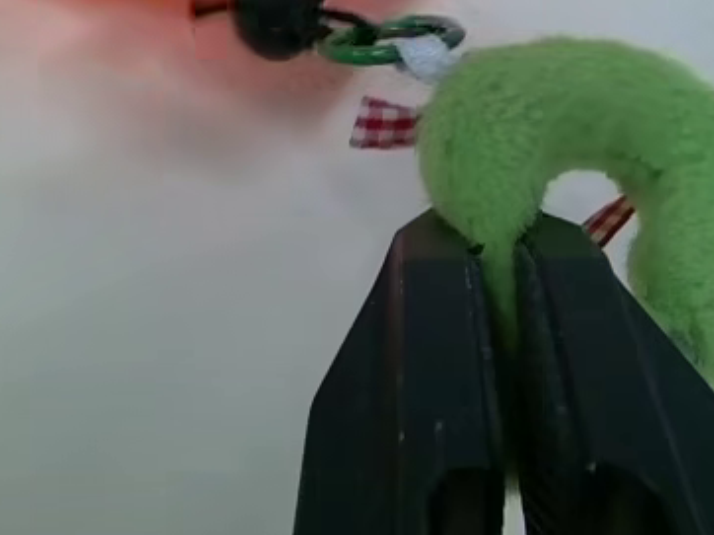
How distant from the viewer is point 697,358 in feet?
0.30

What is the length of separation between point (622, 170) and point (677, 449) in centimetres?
4.2

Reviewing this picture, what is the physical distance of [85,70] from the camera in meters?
0.23

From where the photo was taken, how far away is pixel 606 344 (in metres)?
0.07

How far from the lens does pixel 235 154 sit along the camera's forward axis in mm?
226

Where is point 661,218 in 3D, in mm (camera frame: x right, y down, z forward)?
(37, -6, 92)

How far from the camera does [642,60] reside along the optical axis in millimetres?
92

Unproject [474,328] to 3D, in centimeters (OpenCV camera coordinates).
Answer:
(1.0, 0.5, 6.9)

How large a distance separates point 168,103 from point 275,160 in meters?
0.04

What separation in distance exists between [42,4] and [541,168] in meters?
0.21

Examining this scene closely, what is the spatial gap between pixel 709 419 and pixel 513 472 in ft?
0.06

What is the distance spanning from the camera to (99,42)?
23.9 cm

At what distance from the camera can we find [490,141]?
0.09 meters

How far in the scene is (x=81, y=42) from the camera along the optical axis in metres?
0.24

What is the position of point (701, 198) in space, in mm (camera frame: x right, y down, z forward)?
(41, -8, 91)

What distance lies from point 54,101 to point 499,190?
184 millimetres

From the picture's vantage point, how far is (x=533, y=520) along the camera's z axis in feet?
0.23
